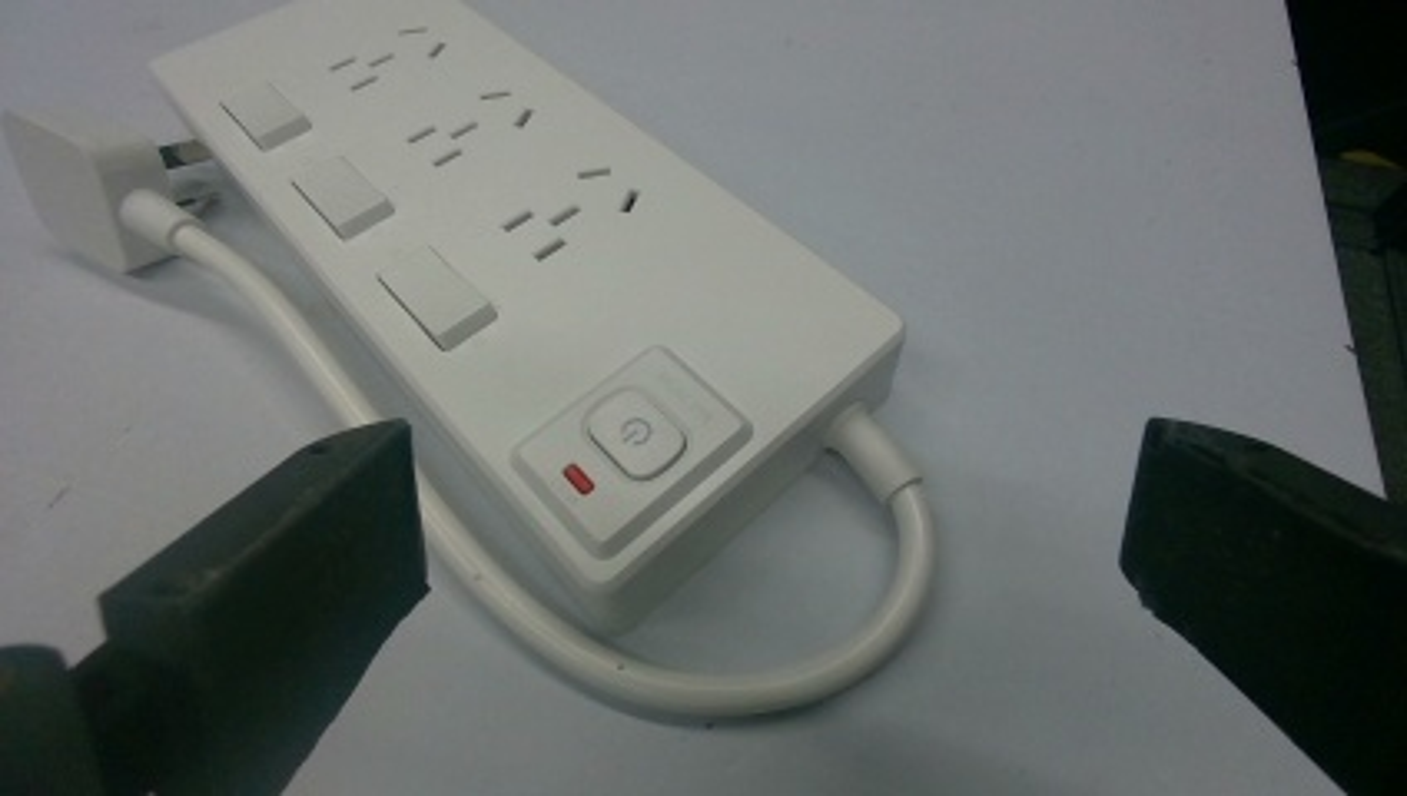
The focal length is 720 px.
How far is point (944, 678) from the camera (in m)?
0.138
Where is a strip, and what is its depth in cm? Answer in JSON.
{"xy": [549, 250], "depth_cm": 16.5}
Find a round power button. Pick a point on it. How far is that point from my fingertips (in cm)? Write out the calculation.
Where the fingertips would meet: pixel (759, 439), depth ≈ 11.2 cm
Round power button: pixel (642, 436), depth ≈ 13.7 cm
Forward = object depth - fingertip depth = 13.7 - 11.2 = 2.5 cm
Right of the fingertips ≈ -2.0 cm
Down from the fingertips ≈ 0.1 cm
Distance = √(forward² + right² + down²) = √(2.5² + (-2.0)² + 0.1²) = 3.2 cm
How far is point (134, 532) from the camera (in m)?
0.156
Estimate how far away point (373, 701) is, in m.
0.137
